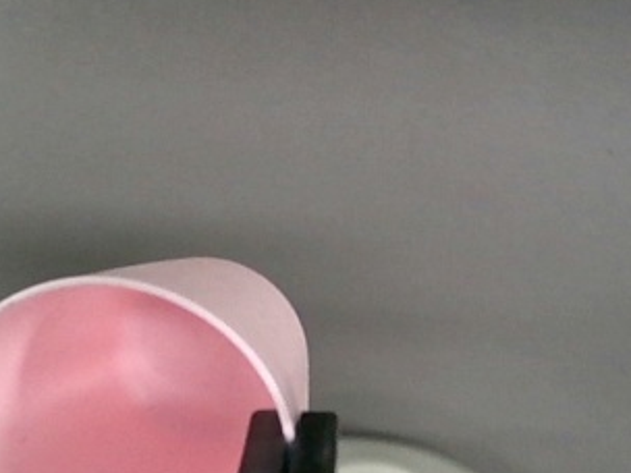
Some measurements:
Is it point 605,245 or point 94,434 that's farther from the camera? Point 605,245.
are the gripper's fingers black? yes, the gripper's fingers are black.
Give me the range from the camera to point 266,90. 43.3 centimeters.
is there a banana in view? no, there isn't.
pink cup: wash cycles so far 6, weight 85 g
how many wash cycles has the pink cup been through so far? the pink cup has been through 6 wash cycles so far.
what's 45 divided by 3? 45 divided by 3 is 15.
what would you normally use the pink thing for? it's normally used for holding drinks.
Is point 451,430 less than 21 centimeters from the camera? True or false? False.
